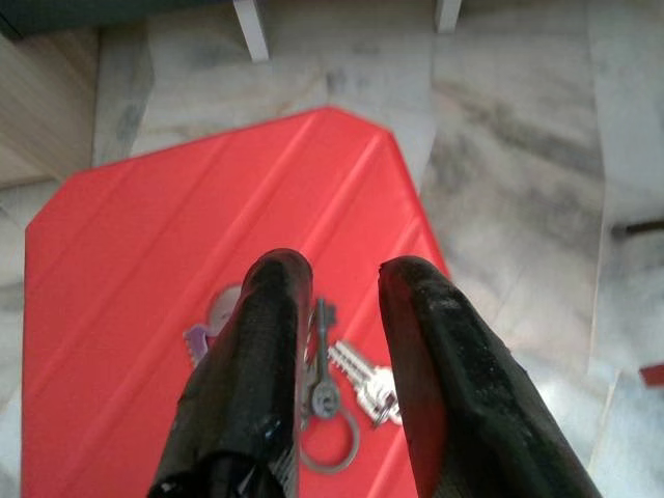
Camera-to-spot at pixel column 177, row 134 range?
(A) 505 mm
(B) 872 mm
(B) 872 mm
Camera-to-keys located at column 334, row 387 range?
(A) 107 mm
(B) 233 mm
(B) 233 mm
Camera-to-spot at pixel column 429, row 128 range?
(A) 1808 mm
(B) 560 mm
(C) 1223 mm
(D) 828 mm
(D) 828 mm
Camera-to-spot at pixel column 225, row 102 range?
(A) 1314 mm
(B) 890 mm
(B) 890 mm
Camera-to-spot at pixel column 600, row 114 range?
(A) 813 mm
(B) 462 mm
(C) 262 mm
(A) 813 mm
